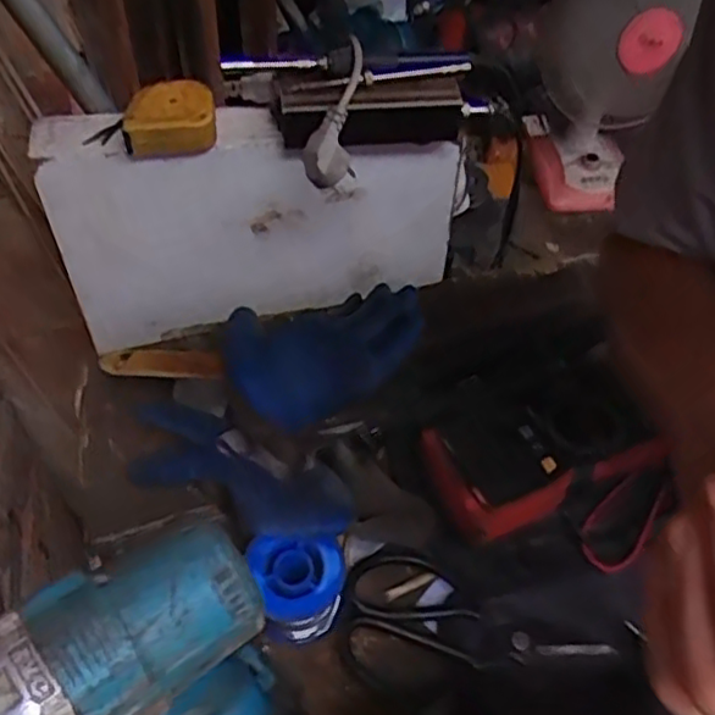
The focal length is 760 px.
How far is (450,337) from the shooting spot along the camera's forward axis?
0.627 metres

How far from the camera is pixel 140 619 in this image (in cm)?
27.7

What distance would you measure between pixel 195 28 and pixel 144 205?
1.510 ft

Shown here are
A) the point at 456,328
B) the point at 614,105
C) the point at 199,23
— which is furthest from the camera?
the point at 614,105

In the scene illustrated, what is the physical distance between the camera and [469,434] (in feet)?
1.754

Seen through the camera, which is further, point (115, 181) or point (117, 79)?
point (117, 79)

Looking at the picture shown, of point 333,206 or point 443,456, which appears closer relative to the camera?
point 443,456

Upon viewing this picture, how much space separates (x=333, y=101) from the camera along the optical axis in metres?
0.593

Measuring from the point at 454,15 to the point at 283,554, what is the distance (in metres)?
1.749

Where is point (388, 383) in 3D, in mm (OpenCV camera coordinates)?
(23, 19, 568)

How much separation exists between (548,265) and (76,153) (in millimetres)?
1404

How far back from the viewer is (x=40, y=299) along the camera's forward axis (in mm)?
944

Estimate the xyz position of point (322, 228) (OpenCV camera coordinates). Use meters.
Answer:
(-0.032, -0.119, 0.707)

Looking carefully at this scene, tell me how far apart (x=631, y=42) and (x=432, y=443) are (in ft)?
4.297

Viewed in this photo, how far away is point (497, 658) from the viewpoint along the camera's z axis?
1.622 ft

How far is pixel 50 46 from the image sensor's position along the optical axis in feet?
1.939

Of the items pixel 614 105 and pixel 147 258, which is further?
pixel 614 105

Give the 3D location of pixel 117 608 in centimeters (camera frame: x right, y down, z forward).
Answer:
(-8.7, 9.1, 27.6)

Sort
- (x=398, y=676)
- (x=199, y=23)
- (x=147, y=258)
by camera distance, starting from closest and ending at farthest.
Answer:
(x=398, y=676) → (x=147, y=258) → (x=199, y=23)

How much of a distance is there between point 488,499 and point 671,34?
1343mm

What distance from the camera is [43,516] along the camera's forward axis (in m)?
1.128

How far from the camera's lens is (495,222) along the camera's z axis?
1448 millimetres

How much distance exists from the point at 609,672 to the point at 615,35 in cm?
150.1
